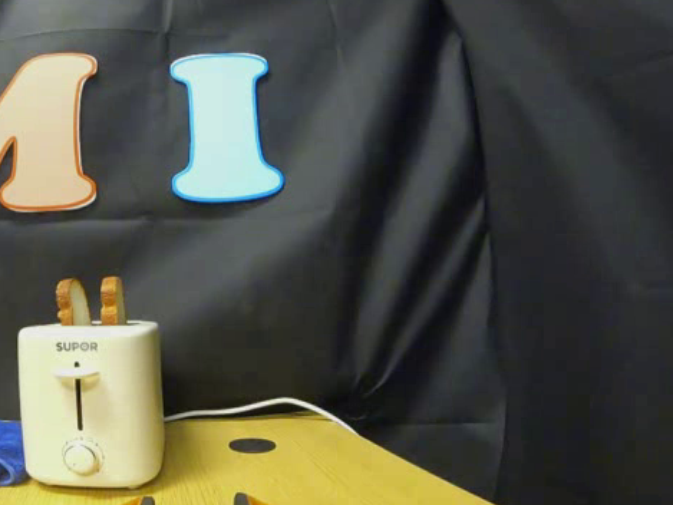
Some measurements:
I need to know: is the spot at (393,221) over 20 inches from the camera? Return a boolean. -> true
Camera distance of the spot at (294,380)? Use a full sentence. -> The spot at (294,380) is at a depth of 26.6 inches.
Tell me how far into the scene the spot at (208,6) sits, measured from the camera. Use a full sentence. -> Relative to the camera, the spot at (208,6) sits at a depth of 30.7 inches.
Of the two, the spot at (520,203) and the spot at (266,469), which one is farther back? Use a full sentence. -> Of the pair the spot at (520,203) and the spot at (266,469), the one farther out is the spot at (520,203).
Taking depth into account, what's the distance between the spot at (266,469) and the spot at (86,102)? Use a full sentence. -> The Euclidean distance from the spot at (266,469) to the spot at (86,102) measures 27.4 inches.
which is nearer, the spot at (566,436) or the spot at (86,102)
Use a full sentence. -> Of the spot at (566,436) and the spot at (86,102), the lower depth value goes to the spot at (566,436).
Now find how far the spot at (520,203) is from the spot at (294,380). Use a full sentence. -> The 3D distance between the spot at (294,380) and the spot at (520,203) comes to 18.4 inches.
